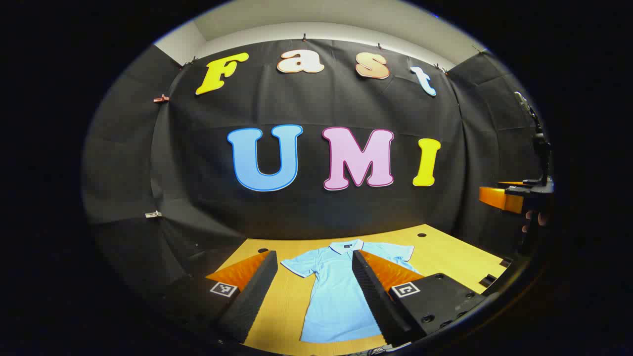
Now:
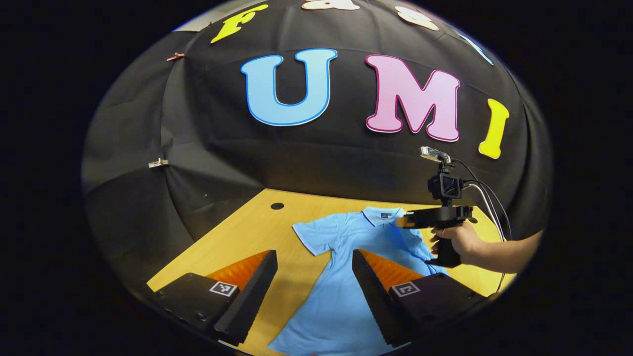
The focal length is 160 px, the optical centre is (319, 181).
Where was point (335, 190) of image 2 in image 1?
[305, 234]
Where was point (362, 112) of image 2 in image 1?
[321, 175]
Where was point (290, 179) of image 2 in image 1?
[268, 229]
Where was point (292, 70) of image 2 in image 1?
[269, 144]
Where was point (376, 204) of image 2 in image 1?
[339, 240]
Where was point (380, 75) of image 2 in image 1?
[332, 146]
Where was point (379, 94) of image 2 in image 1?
[331, 161]
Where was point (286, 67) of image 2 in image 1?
[264, 141]
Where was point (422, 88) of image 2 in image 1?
[362, 150]
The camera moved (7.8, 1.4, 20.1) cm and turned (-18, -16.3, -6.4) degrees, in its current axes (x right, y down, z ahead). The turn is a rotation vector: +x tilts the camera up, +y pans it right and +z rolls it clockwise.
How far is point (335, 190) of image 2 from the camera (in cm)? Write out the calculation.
Match in image 1: (305, 234)
Lens distortion: too large to triangulate
Depth by eye ≈ 64.2 cm
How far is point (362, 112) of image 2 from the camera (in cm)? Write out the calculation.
Match in image 1: (321, 175)
Lens distortion: too large to triangulate
Depth by eye ≈ 42.3 cm
